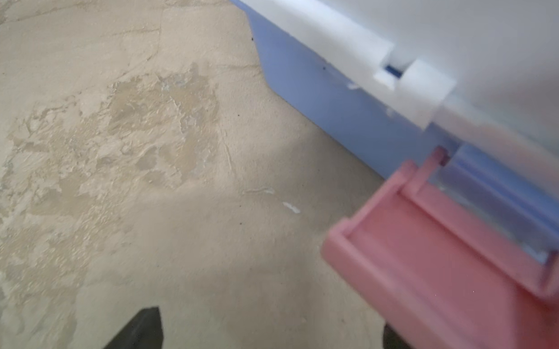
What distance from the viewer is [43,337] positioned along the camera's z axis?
0.150m

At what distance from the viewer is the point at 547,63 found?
0.062m

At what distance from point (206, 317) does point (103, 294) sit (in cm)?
5.5

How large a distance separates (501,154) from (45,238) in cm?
21.2

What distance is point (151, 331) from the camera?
93 millimetres

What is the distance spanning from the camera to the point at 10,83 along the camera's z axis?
215 millimetres

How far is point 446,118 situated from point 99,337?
17.1 centimetres

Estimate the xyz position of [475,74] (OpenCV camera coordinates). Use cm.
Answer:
(4.8, -2.3, 7.4)

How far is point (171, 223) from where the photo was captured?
0.163 m

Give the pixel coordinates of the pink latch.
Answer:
(453, 282)

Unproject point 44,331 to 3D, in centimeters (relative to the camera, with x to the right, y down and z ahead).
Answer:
(-11.7, 7.2, 15.1)

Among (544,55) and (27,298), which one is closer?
(544,55)

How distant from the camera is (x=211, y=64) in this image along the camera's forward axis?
0.649 ft

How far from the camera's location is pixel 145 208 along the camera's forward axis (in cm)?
16.8

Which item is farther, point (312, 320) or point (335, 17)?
point (312, 320)

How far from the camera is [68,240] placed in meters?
0.166

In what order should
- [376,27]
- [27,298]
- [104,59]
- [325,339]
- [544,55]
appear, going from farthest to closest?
[104,59]
[27,298]
[325,339]
[376,27]
[544,55]

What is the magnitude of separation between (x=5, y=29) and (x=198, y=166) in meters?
0.221
